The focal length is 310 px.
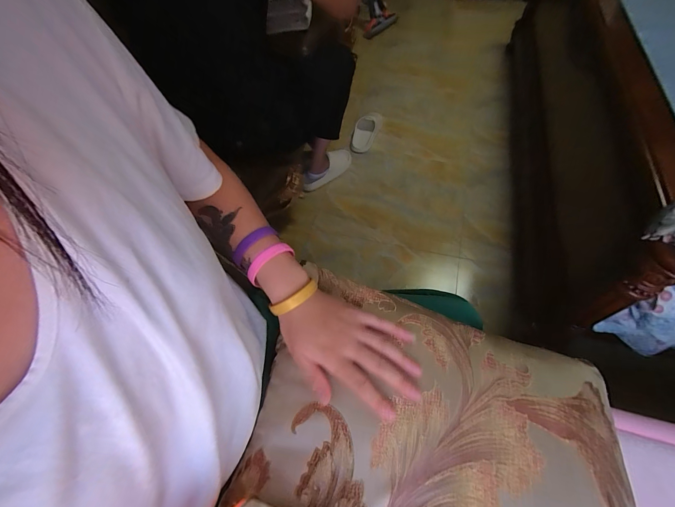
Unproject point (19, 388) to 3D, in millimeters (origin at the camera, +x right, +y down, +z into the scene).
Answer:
(-156, 66, 153)

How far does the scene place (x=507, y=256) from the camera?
114.3 cm

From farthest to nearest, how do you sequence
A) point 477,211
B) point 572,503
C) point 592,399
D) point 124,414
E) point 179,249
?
point 477,211 > point 592,399 > point 572,503 > point 179,249 > point 124,414

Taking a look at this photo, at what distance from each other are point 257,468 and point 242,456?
0.020 m

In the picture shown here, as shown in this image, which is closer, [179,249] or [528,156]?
[179,249]

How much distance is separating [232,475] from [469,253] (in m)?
1.092

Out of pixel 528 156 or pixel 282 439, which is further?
pixel 528 156

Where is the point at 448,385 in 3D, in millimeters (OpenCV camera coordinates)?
(115, 137, 323)

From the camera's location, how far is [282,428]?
1.017 feet

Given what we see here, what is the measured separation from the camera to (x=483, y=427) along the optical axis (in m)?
0.304

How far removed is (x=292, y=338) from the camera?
1.086ft

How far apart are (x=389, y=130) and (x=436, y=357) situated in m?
1.441

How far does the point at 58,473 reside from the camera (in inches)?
6.13

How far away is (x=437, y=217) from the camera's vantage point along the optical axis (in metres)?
1.286

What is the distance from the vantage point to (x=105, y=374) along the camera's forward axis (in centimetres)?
17.4

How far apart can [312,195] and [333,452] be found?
46.24 inches

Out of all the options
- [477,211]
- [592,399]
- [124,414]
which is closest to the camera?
[124,414]

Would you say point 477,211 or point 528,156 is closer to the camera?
point 477,211

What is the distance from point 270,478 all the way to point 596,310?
28.14 inches

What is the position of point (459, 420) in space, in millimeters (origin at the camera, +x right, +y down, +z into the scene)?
(118, 162, 303)

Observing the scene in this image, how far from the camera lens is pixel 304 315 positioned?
331 millimetres

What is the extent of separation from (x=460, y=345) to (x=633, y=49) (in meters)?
1.390

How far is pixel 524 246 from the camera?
1159mm
